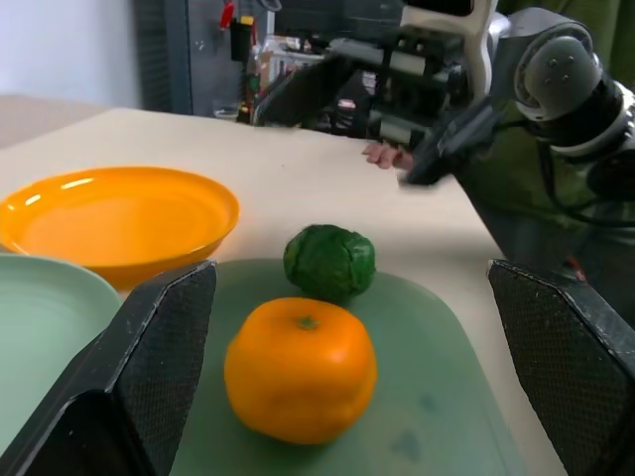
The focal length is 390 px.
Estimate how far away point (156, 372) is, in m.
0.07
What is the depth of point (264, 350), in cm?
16.7
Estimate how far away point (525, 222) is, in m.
0.82
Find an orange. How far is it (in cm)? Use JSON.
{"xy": [300, 367], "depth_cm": 16.2}
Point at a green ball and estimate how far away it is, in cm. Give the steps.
Pixel: (329, 262)
Edges: (285, 250), (373, 275)
Size in pixels = √((373 - 285)² + (275 - 250)²) = 91 px
True size ≈ 6.2 cm
Depth = focal length × true size / size in pixels = 390 × 6.2 / 91 = 26.6 cm
